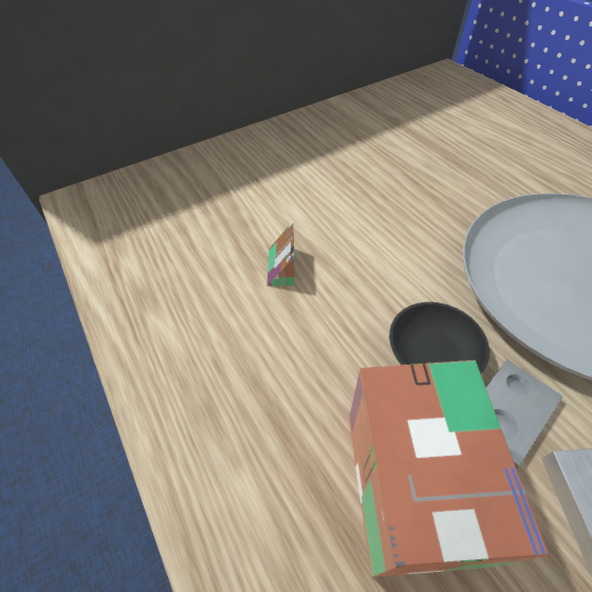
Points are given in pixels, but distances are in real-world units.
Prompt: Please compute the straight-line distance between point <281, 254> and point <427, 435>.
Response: 24.4cm

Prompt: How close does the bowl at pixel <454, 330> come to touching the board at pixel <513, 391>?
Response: 1.3cm

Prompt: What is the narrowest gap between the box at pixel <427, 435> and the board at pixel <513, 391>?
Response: 1.3cm

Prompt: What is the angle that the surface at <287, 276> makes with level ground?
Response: 90°

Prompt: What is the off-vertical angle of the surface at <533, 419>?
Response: 90°

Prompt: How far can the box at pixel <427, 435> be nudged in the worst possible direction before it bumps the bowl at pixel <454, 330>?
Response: 1.5cm

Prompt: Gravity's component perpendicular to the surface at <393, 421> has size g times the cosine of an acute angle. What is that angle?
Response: 0°

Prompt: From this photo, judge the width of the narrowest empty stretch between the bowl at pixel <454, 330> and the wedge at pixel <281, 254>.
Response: 11.1cm

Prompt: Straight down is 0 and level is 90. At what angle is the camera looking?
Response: 38°

